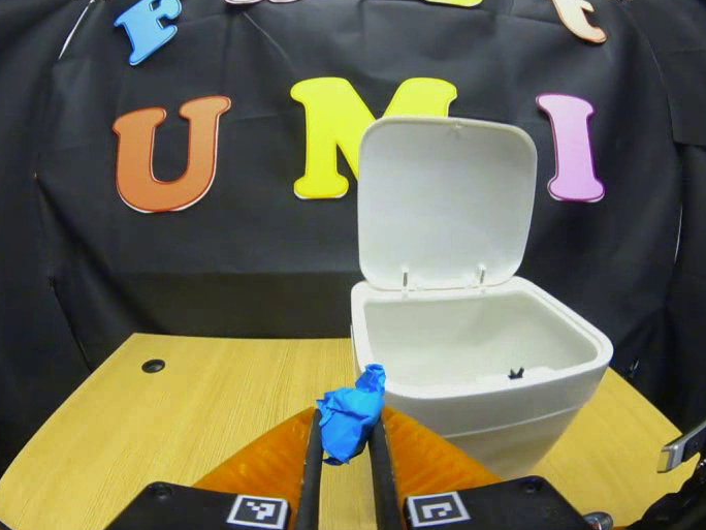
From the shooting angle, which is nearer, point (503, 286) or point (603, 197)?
point (503, 286)

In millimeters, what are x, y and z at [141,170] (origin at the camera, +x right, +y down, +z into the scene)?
(-462, -238, 591)

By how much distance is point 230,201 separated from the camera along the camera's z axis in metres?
0.624

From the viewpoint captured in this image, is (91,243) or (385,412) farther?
(91,243)

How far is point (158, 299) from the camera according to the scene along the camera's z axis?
678mm

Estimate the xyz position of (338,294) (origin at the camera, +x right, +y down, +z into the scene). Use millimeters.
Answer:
(-32, 72, 692)

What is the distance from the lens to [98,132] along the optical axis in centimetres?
55.2

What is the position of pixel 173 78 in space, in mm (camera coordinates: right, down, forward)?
(-396, -477, 543)

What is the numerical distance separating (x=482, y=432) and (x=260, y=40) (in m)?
0.810

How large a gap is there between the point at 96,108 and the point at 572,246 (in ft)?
3.937

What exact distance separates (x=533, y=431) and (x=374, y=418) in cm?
15.8

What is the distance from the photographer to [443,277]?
345 millimetres

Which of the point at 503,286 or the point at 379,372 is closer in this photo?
the point at 379,372

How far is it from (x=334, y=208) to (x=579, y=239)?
1.844ft

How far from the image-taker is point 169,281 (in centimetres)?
66.5

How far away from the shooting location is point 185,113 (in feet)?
1.854

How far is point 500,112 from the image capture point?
586mm

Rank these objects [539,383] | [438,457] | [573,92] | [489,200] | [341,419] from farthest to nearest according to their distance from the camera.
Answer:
1. [573,92]
2. [489,200]
3. [539,383]
4. [341,419]
5. [438,457]

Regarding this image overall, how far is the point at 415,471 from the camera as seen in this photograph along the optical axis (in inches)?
3.42

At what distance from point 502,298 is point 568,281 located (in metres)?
0.469

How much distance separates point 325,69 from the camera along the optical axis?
555 mm

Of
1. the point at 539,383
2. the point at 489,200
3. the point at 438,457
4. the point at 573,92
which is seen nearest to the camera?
the point at 438,457

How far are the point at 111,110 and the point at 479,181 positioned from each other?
80.8 centimetres
